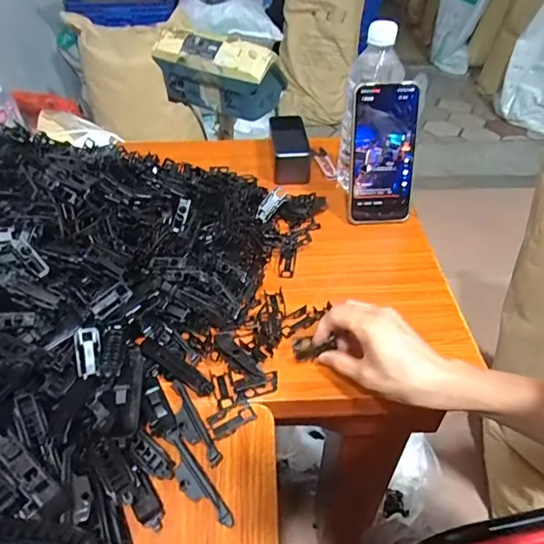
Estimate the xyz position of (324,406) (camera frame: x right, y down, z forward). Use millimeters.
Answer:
(48, 122, 398)

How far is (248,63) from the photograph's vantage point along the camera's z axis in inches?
31.42

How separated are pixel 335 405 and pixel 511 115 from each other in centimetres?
219.6

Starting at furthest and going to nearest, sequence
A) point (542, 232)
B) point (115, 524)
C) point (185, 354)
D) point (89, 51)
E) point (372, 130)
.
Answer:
point (89, 51) > point (542, 232) > point (372, 130) > point (185, 354) > point (115, 524)

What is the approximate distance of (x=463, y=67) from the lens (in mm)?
2333

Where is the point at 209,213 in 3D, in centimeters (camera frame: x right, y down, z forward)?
(-7.2, -6.6, 50.2)

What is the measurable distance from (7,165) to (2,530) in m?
0.300

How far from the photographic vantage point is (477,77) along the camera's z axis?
2.339 meters

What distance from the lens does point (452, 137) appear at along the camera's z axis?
198.6 cm

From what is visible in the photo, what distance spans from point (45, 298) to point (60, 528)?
6.72 inches

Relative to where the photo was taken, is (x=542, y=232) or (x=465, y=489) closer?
(x=542, y=232)

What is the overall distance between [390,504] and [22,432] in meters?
0.736

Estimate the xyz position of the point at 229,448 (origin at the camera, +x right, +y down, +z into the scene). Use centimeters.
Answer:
(-3.4, 14.2, 35.3)

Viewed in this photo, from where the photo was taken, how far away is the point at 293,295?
482 mm

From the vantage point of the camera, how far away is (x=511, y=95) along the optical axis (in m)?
2.060

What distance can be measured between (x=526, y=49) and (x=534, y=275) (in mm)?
1648

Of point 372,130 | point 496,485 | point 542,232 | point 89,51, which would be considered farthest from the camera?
point 89,51

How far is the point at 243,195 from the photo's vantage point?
1.799ft

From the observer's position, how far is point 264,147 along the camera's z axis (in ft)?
2.300

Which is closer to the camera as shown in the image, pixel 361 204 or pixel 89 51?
pixel 361 204

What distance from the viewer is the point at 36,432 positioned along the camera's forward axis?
12.44 inches

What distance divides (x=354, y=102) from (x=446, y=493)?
748mm
